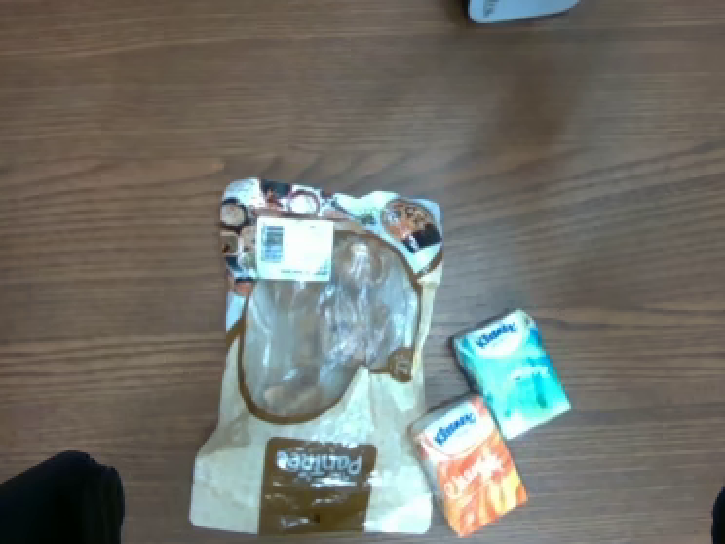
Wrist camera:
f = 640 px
(1) Q: how far are the fingertips from the teal tissue pack near (501, 353)?
a) 323 mm
b) 67 mm
c) 147 mm
Solution: a) 323 mm
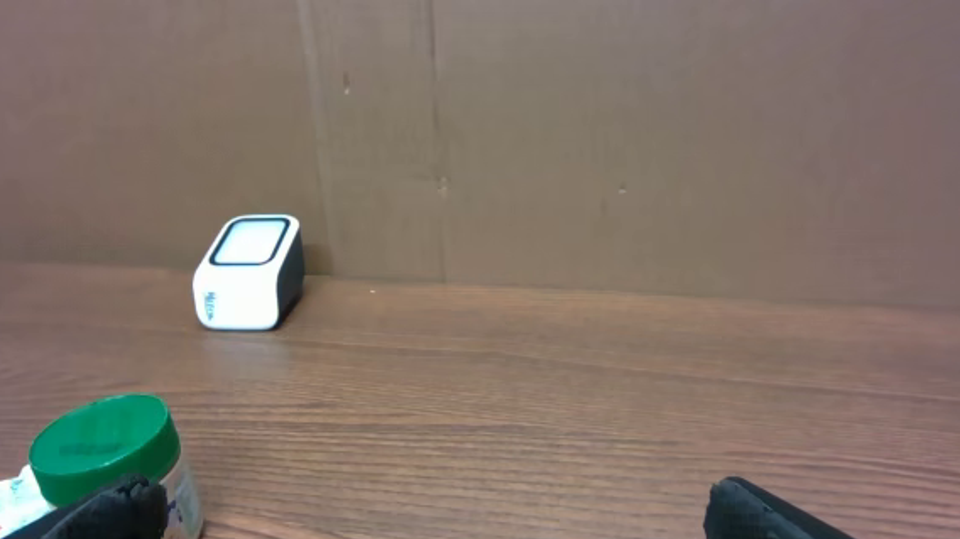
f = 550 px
(2) Q: how far are the fingertips from the jar near (110, 440)?
a) 143 mm
b) 81 mm
c) 451 mm
d) 254 mm
Solution: d) 254 mm
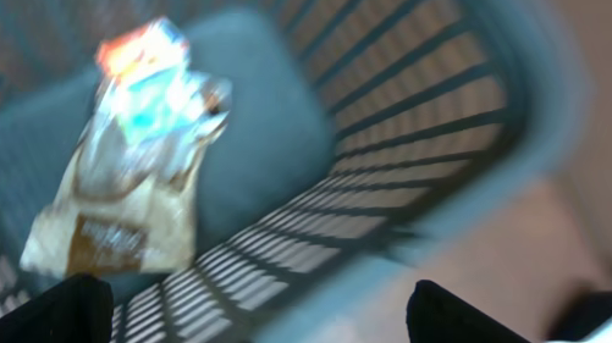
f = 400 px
(3) Q: how far are the fingertips from the basket near (384, 39)?
a) 297 mm
b) 651 mm
c) 136 mm
Solution: a) 297 mm
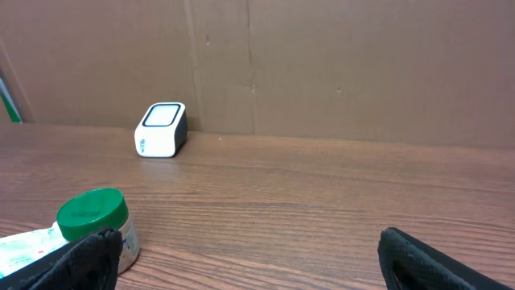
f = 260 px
(4) Q: how far are the fingertips from the jar near (95, 209)?
a) 481 mm
b) 254 mm
Solution: b) 254 mm
